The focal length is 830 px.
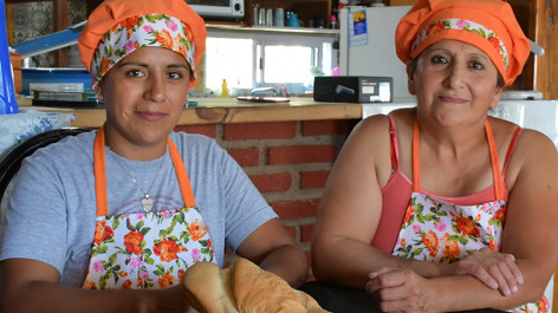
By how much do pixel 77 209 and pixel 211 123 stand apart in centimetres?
116

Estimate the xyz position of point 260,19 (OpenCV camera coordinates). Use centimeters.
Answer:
(-16, -120, 736)

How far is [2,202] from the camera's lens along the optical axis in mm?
1749

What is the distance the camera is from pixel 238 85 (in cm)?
739

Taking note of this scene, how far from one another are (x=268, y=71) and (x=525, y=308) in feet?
19.8

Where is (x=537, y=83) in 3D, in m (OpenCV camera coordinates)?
(1.06, -0.30, 3.36)

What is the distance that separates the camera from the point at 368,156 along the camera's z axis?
6.42 feet

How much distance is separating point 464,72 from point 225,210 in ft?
2.03

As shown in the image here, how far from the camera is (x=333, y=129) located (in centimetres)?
310

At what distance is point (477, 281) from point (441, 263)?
0.15 metres

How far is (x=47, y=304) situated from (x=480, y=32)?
1.08 meters

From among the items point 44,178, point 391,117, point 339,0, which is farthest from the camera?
point 339,0

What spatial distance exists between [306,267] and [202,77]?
219 inches

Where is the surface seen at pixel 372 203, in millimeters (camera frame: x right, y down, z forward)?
(218, 110, 1914)

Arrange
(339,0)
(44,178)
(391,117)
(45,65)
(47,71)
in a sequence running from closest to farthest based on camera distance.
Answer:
1. (44,178)
2. (391,117)
3. (47,71)
4. (45,65)
5. (339,0)

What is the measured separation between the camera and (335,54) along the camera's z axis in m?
8.00

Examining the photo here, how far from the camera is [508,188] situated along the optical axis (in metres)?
1.90

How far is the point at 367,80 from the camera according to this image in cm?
320

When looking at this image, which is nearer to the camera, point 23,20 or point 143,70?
point 143,70

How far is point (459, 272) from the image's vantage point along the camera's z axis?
1.60 m

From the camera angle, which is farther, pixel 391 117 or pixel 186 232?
pixel 391 117

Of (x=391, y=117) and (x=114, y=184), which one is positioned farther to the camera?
(x=391, y=117)

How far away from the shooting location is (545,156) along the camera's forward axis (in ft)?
6.32
